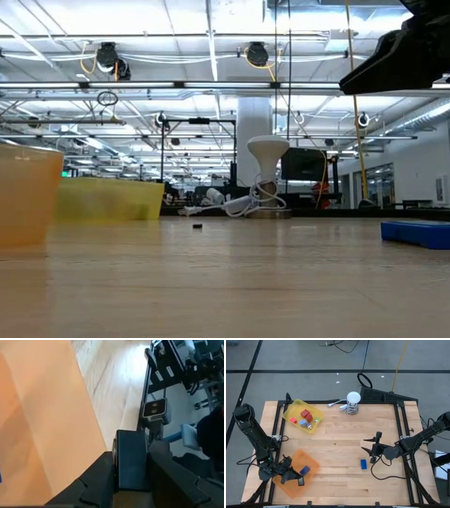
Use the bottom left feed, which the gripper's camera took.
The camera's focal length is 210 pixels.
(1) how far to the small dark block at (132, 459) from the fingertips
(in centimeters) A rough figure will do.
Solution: 1 centimeter
